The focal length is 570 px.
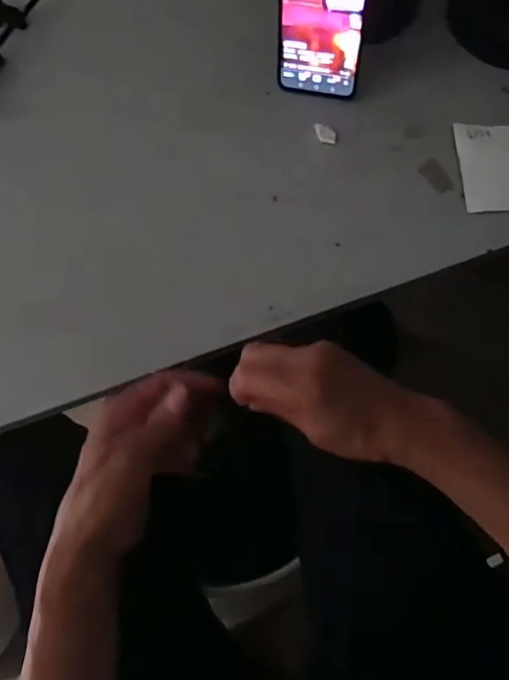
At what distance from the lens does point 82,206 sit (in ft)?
1.808

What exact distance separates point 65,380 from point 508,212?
0.434m

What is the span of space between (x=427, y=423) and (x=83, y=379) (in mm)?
333

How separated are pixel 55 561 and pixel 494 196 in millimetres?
443

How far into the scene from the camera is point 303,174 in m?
0.514

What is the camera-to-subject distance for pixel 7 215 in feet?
1.775

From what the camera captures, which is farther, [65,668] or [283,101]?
[283,101]

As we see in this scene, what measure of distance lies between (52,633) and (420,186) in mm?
431

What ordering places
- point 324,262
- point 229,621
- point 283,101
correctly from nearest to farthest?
point 324,262 → point 283,101 → point 229,621

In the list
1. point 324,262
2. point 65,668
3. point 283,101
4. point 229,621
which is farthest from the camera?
point 229,621

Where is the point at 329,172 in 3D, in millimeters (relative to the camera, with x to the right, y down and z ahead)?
(72, -157, 511)

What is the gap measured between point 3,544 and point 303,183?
398 millimetres

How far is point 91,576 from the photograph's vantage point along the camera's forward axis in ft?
1.177

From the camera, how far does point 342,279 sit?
48.2cm

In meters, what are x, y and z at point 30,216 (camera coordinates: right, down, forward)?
(-0.203, -0.118, 0.543)

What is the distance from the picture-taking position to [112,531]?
1.201 feet

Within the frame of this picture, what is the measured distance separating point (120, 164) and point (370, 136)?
244 millimetres

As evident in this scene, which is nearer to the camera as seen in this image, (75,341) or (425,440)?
(425,440)

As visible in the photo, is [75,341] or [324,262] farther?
[75,341]

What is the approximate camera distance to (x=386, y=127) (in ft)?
1.696

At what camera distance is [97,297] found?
55.4 cm

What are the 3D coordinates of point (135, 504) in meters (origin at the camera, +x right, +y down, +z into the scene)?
(-0.072, 0.101, 0.378)

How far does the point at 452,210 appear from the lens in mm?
488
